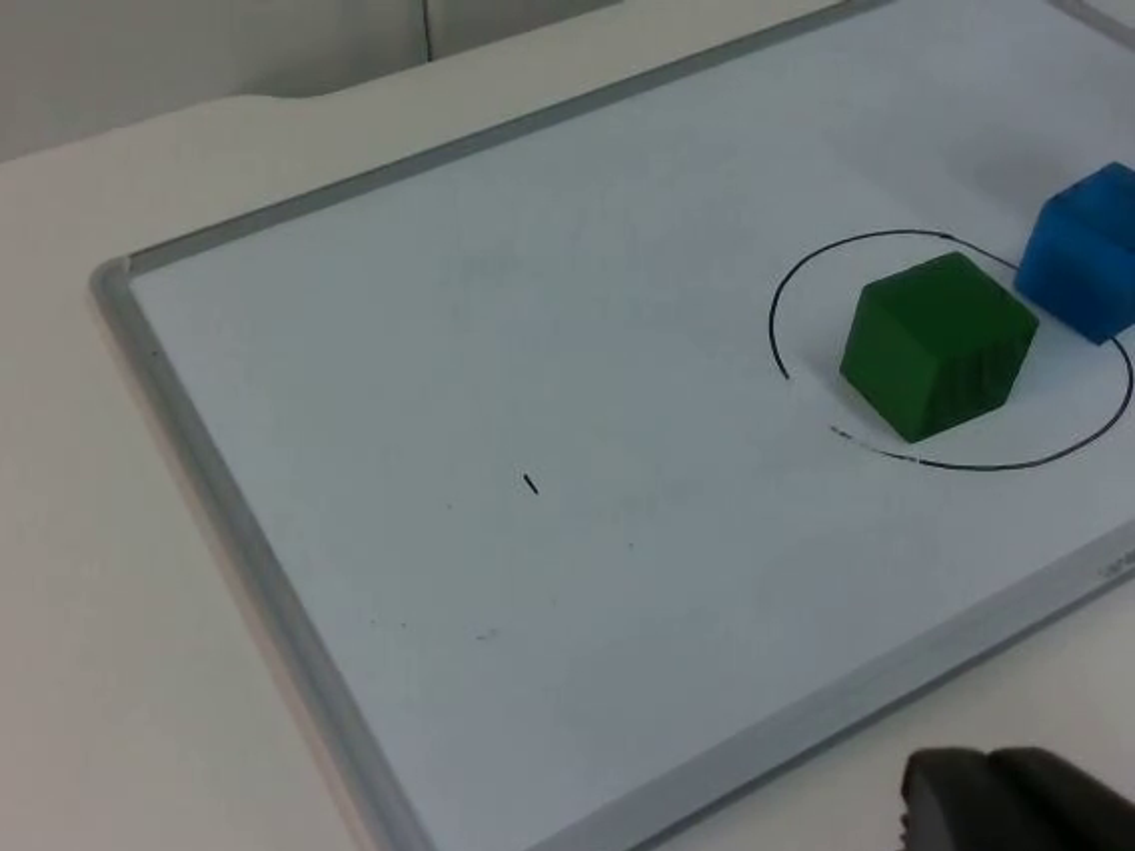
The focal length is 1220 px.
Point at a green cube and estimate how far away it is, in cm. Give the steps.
Pixel: (936, 346)
Edge pixels: (873, 282), (997, 406)
Span in the image = √((997 − 873)² + (406 − 282)²) = 175 px
True span ≈ 7.5 cm
Distance from the camera = focal length × true span ÷ span in the image = 1220 × 7.5 ÷ 175 = 52.3 cm
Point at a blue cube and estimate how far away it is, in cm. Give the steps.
Pixel: (1080, 248)
Edge pixels: (1075, 182), (1075, 330)
Span in the image = 330 − 182 = 148 px
True span ≈ 6.3 cm
Distance from the camera = focal length × true span ÷ span in the image = 1220 × 6.3 ÷ 148 = 51.9 cm
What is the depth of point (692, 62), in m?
0.710
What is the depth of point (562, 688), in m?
0.444
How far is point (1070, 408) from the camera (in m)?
0.520
